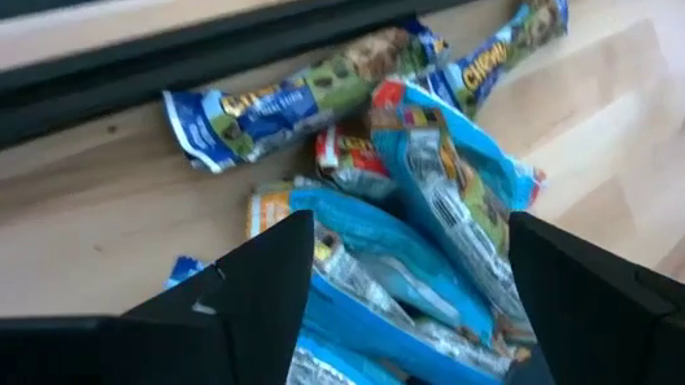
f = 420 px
forward gripper travel left to the light blue bars at x=435, y=198 - 47 millimetres
L/R offset from the jaws to the light blue bars at x=435, y=198 - right 13 millimetres
